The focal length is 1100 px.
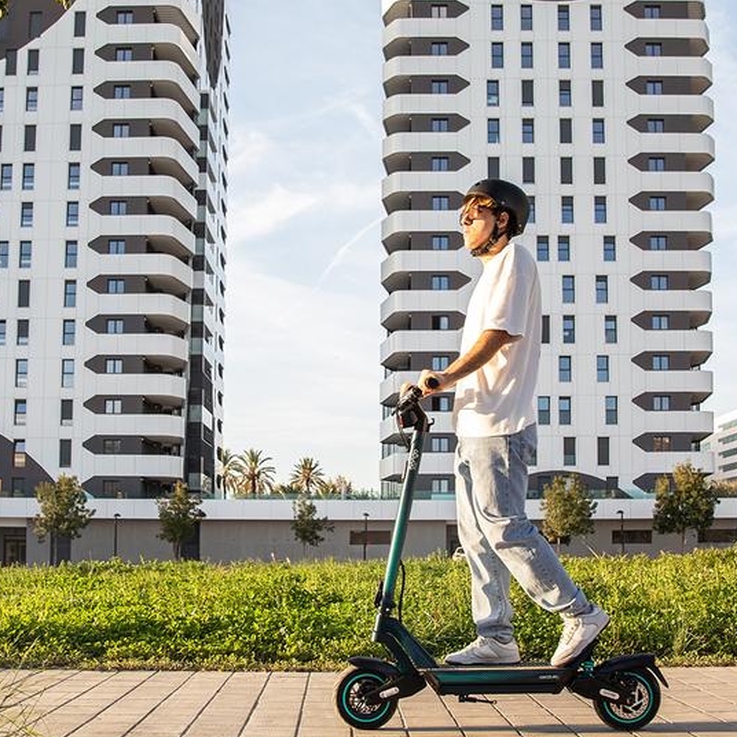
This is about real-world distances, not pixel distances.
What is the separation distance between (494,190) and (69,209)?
65388mm

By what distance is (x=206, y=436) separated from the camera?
242 ft

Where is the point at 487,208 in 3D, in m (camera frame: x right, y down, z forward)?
(0.66, -0.89, 6.09)

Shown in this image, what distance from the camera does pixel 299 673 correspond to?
7.70 metres

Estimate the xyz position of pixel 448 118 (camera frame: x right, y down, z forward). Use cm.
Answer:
(505, -1565, 6883)

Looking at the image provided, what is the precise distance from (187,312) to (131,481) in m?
11.5

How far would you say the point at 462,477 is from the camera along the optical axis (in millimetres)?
5927

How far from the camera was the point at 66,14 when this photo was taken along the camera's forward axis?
234ft

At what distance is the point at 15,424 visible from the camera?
65.1 metres

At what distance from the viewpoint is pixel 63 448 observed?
64.6 meters

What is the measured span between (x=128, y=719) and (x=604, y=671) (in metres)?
2.53

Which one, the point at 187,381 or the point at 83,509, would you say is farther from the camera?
the point at 187,381

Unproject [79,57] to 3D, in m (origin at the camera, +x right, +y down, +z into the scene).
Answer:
(-18.27, -19.66, 69.49)

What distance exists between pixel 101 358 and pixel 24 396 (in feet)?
16.8

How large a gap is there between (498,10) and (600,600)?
6620cm

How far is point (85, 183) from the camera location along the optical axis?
67762 millimetres

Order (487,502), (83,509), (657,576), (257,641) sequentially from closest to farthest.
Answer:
(487,502) → (257,641) → (657,576) → (83,509)

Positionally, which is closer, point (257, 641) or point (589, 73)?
point (257, 641)

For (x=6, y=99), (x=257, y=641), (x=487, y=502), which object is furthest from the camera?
(x=6, y=99)

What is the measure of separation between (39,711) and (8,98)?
6946 cm

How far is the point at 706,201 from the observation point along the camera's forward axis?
69.1 metres

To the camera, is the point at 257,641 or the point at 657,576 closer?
the point at 257,641

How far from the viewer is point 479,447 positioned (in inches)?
226
